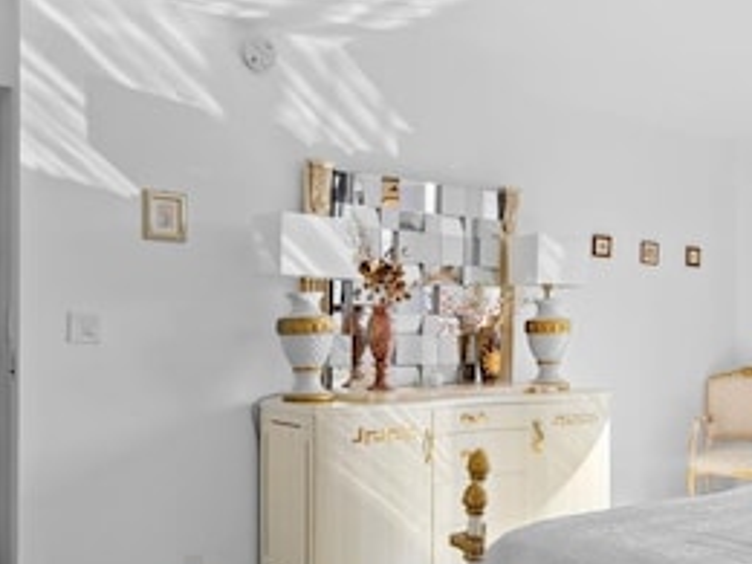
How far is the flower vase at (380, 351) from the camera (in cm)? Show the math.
Edges: (380, 302), (380, 391)
Real size ≈ 39.3 cm
Size in the image = 391 - 302 = 89 px
Focal length ≈ 920 px
Depth = focal length · real size / size in the image = 920 · 39.3 / 89 = 406.2 cm
